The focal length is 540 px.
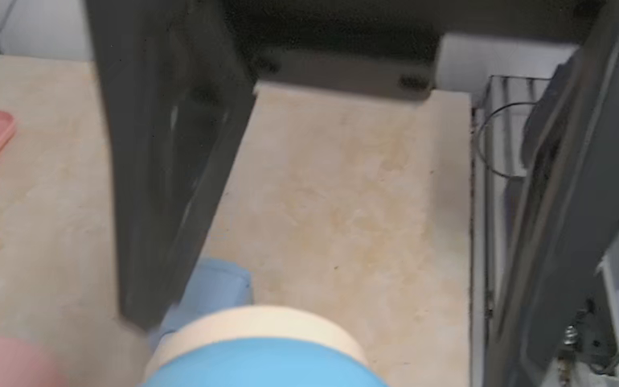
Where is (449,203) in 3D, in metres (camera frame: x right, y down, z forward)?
(0.129, 0.014, 0.526)

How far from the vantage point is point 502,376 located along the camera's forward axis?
10.3 centimetres

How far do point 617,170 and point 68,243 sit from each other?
459 mm

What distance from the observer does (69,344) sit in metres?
0.378

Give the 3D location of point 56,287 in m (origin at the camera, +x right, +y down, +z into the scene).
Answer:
(-0.209, 0.074, 0.422)

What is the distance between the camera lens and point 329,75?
0.149m

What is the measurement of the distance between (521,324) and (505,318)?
0.51 inches

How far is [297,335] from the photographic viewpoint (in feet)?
0.291

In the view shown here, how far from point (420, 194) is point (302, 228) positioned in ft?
0.404

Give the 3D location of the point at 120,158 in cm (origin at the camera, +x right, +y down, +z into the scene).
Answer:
(-3.7, -0.6, 10.6)

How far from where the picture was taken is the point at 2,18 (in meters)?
0.772

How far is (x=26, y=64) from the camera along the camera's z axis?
28.94 inches

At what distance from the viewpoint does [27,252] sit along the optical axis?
1.483 feet

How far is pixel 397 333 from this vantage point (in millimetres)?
403

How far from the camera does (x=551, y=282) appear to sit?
94 mm
